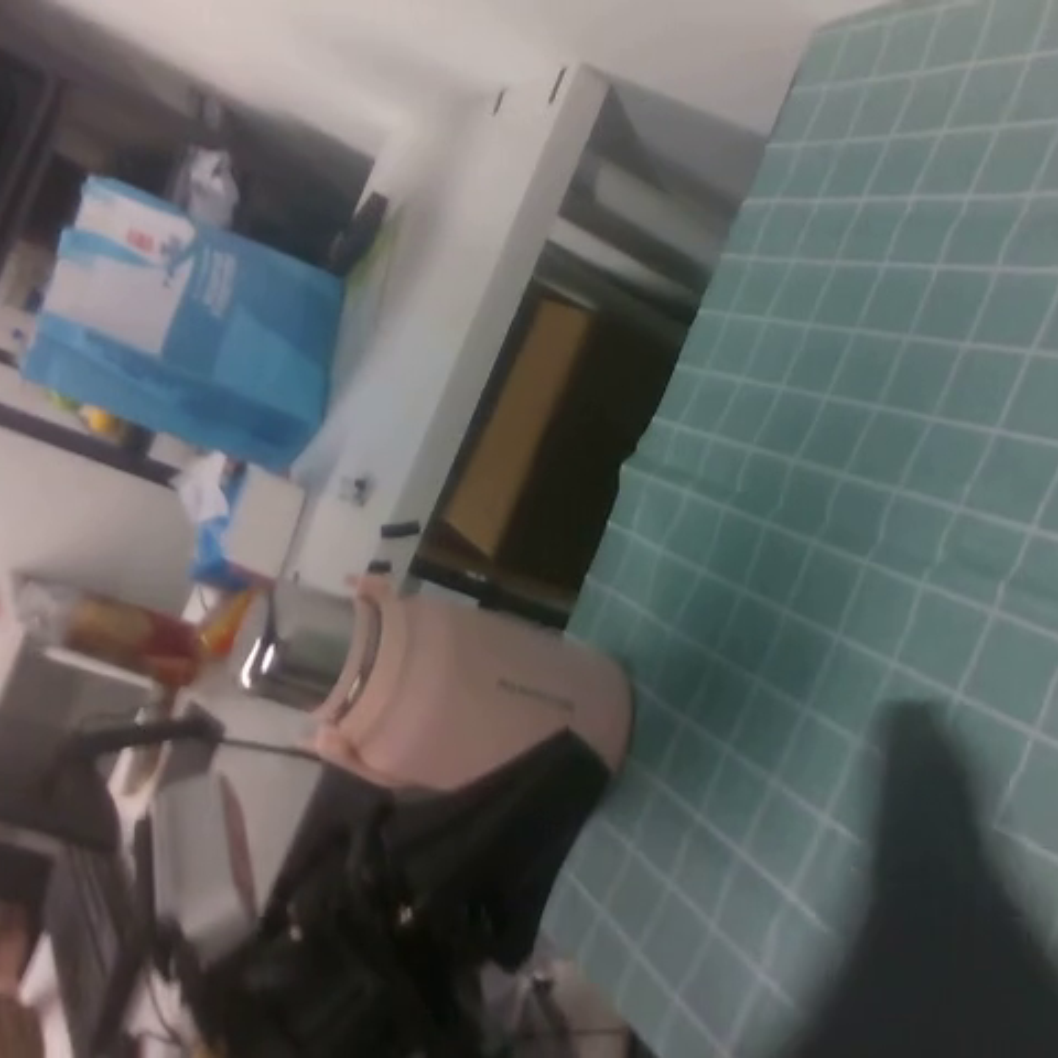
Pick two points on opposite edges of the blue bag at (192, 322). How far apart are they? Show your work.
Actual size ≈ 25.2 cm
Edge pixels: (153, 428), (228, 230)
Size in pixels = √((228 − 153)² + (428 − 230)²) = 212 px
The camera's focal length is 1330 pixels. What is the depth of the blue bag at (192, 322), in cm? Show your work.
Distance = focal length × actual size / size in pixels = 1330 × 25.2 / 212 = 158.1 cm
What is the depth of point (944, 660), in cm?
62.5
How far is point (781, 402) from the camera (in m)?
0.838
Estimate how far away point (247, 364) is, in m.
1.564
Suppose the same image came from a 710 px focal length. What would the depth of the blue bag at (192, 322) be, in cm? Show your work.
Distance = focal length × actual size / size in pixels = 710 × 25.2 / 212 = 84.4 cm
